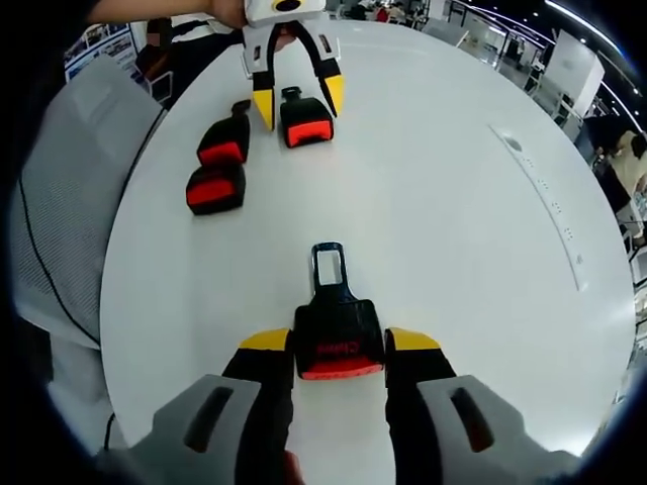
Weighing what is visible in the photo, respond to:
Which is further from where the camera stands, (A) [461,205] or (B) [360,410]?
(A) [461,205]

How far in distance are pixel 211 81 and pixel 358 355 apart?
583 millimetres

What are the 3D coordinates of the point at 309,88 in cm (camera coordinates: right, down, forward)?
(-3.2, -24.1, 27.5)

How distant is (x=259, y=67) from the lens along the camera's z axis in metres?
0.154

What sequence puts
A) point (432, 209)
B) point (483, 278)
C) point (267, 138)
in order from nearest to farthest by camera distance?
point (483, 278)
point (432, 209)
point (267, 138)

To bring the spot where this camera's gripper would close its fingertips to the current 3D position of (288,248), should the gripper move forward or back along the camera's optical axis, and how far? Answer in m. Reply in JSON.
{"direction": "forward", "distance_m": 0.032}

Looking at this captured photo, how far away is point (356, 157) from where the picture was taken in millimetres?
199

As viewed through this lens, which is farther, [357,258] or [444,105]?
[444,105]

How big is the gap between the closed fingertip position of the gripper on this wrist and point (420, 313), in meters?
0.060

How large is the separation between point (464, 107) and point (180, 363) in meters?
0.512

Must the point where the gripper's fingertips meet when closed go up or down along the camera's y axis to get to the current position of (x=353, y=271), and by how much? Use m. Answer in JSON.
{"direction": "up", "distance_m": 0.041}

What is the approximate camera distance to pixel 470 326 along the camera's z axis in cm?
12.7

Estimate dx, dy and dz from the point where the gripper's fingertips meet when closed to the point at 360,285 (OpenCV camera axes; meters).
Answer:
(0.017, -0.032, 0.019)

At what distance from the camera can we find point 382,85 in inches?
11.20

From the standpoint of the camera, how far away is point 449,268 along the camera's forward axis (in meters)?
0.148

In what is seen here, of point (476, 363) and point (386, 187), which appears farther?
point (386, 187)

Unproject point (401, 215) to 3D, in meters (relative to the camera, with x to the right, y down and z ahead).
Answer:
(0.059, -0.021, 0.169)

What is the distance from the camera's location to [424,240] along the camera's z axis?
159 mm

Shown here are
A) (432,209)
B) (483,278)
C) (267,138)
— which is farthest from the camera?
(267,138)

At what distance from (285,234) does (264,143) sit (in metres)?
0.120

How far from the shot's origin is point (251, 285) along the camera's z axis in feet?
0.473

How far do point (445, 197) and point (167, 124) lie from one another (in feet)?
1.485

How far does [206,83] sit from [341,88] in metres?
0.403

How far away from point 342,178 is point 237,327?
15.0 cm

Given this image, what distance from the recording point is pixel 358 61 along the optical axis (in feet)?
1.128

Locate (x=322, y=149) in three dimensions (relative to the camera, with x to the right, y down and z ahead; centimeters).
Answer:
(-0.7, -9.4, 20.5)

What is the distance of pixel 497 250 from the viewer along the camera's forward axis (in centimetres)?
15.4
